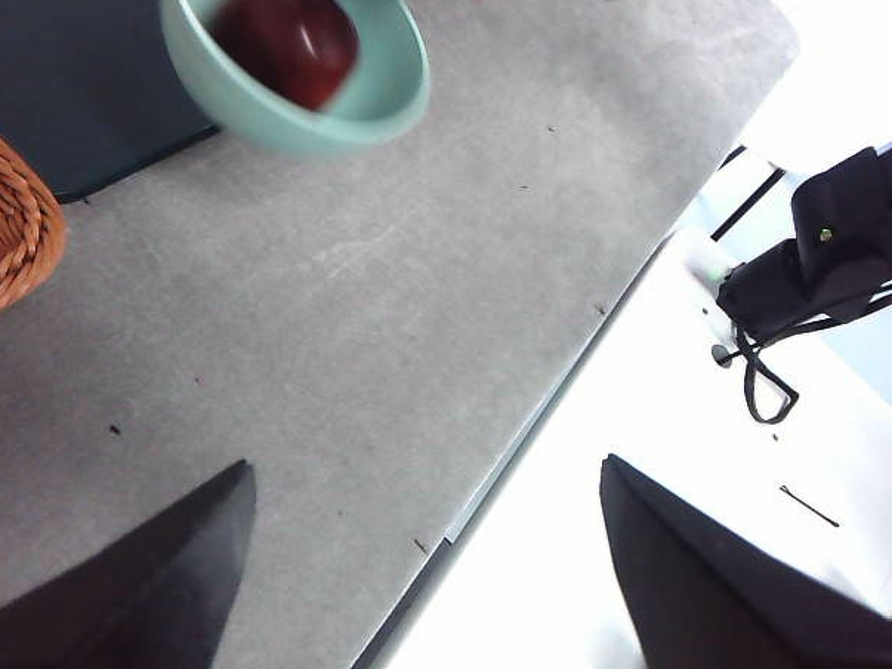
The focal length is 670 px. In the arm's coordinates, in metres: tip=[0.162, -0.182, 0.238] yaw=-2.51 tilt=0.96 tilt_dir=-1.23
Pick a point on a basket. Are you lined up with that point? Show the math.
Basket: at (6, 228)
Where the gripper would land if it went straight down: (247, 625)
Offset right in the image ≈ -0.125 m
Offset up in the image ≈ 0.135 m
Image right, in the arm's axes = (cos(yaw), sin(yaw)) = (cos(-2.51), sin(-2.51)) = (-0.807, -0.590)
Image up, in the arm's axes = (-sin(yaw), cos(yaw)) = (0.590, -0.807)
Move = offset right × image right + offset up × image up = -0.125 × (-0.807, -0.590) + 0.135 × (0.590, -0.807) = (0.181, -0.035) m
New position = tip + move = (0.162, -0.182) + (0.181, -0.035) = (0.343, -0.217) m
Distance to move = √(0.181² + (-0.035)²) = 0.184 m
Lined up (within 0.02 m)? 0.184 ≥ 0.02, so no
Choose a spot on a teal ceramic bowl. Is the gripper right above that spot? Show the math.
Teal ceramic bowl: at (380, 99)
Where the gripper would land if it went straight down: (247, 625)
Offset right in the image ≈ 0.024 m
Offset up in the image ≈ 0.249 m
Image right, in the arm's axes = (cos(yaw), sin(yaw)) = (cos(-2.51), sin(-2.51)) = (-0.807, -0.590)
Image up, in the arm's axes = (-sin(yaw), cos(yaw)) = (0.590, -0.807)
Move = offset right × image right + offset up × image up = 0.024 × (-0.807, -0.590) + 0.249 × (0.590, -0.807) = (0.128, -0.215) m
New position = tip + move = (0.162, -0.182) + (0.128, -0.215) = (0.290, -0.397) m
Distance to move = √(0.128² + (-0.215)²) = 0.250 m
Lined up (within 0.02 m)? 0.250 ≥ 0.02, so no
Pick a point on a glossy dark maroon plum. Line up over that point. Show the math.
Glossy dark maroon plum: at (281, 28)
Where the gripper would land if it went straight down: (247, 625)
Offset right in the image ≈ -0.035 m (as if seen from straight overhead; perspective puts the point's pixel right of the landing spot)
Offset up in the image ≈ 0.244 m
Image right, in the arm's axes = (cos(yaw), sin(yaw)) = (cos(-2.51), sin(-2.51)) = (-0.807, -0.590)
Image up, in the arm's axes = (-sin(yaw), cos(yaw)) = (0.590, -0.807)
Move = offset right × image right + offset up × image up = -0.035 × (-0.807, -0.590) + 0.244 × (0.590, -0.807) = (0.172, -0.176) m
New position = tip + move = (0.162, -0.182) + (0.172, -0.176) = (0.334, -0.358) m
Distance to move = √(0.172² + (-0.176)²) = 0.246 m
Lined up before the move (within 0.02 m)? 0.246 ≥ 0.02, so no
